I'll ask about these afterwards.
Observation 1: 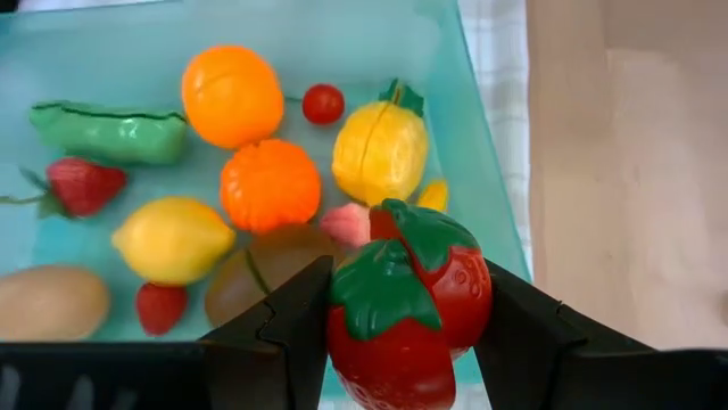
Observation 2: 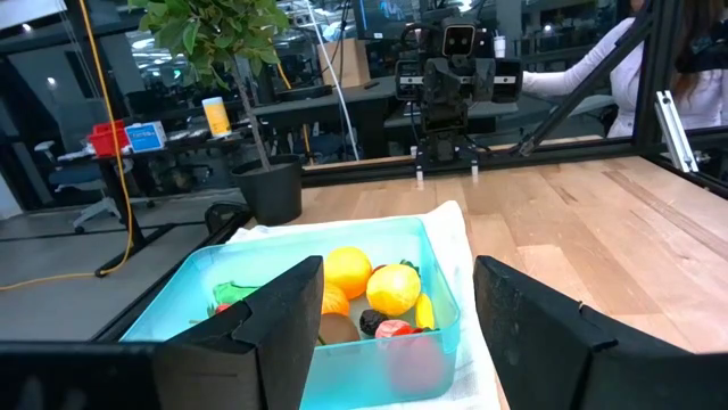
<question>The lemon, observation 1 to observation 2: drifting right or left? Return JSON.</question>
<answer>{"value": "right"}</answer>
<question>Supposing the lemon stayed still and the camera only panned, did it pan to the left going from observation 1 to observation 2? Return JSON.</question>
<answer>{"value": "yes"}</answer>
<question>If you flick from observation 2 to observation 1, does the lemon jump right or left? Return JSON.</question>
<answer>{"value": "left"}</answer>
